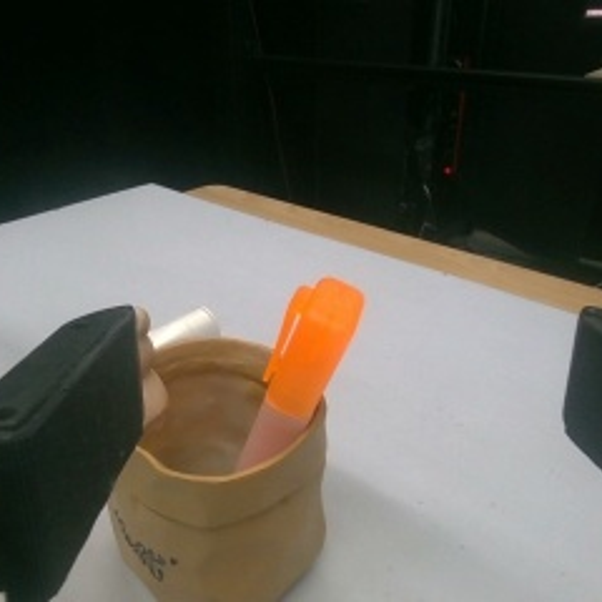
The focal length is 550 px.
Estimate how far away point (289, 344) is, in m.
0.15
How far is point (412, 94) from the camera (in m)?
1.95
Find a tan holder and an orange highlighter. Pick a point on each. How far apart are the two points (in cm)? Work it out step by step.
Tan holder: at (221, 533), depth ≈ 15.9 cm
Orange highlighter: at (324, 309), depth ≈ 15.0 cm
Gap across the image ≈ 7.2 cm
Depth gap = 15.9 - 15.0 = 0.9 cm
Straight-line distance = √(gap across the image² + depth gap²) = √(7.2² + 0.9²) = 7.3 cm
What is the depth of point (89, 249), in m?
0.49
